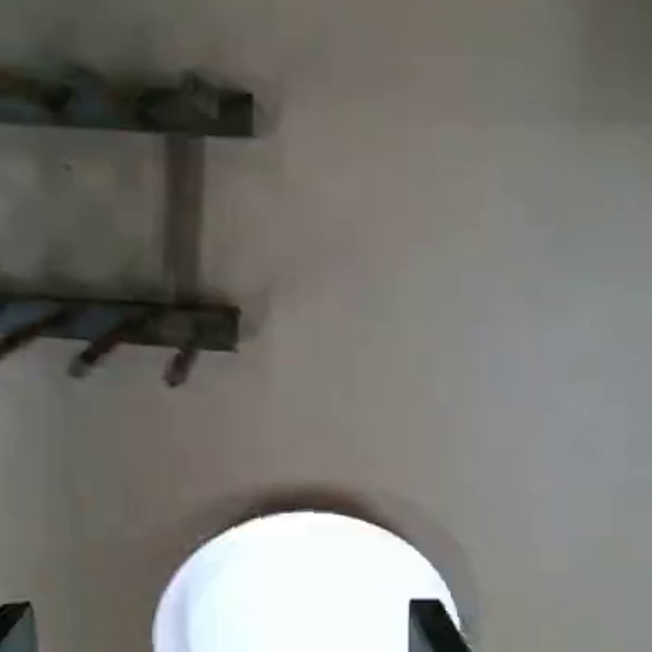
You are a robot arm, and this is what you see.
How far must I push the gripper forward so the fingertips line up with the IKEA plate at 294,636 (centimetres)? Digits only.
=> 23.3
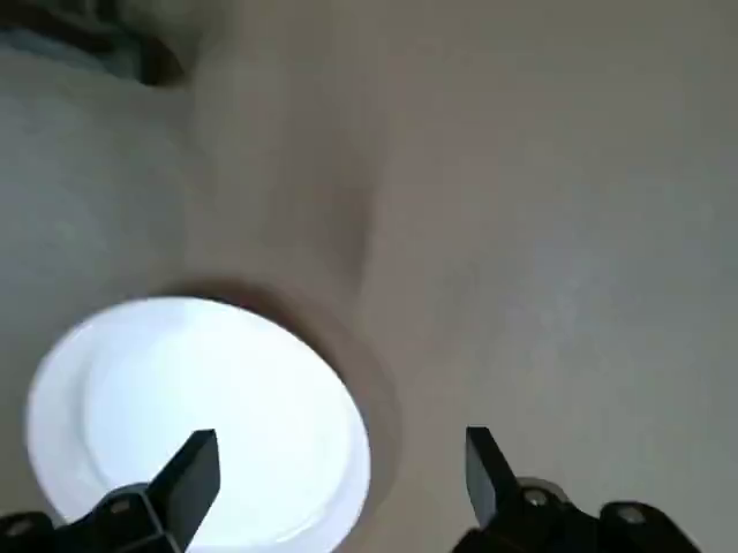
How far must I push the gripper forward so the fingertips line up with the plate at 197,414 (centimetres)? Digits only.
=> 9.3
